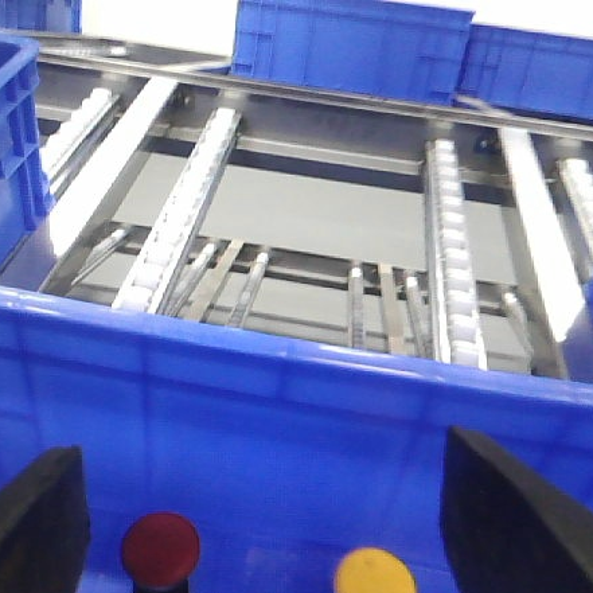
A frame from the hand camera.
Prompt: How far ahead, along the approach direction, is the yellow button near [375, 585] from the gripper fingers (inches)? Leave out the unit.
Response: 6.1

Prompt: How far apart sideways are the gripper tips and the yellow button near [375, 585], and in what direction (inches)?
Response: right 2.2

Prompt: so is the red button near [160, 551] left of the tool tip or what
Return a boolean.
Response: True

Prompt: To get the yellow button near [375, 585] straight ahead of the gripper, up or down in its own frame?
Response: down

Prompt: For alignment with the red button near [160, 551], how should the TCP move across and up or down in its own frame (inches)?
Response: left 1.9, down 6.1

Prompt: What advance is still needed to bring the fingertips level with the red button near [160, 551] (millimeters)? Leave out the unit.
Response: 163

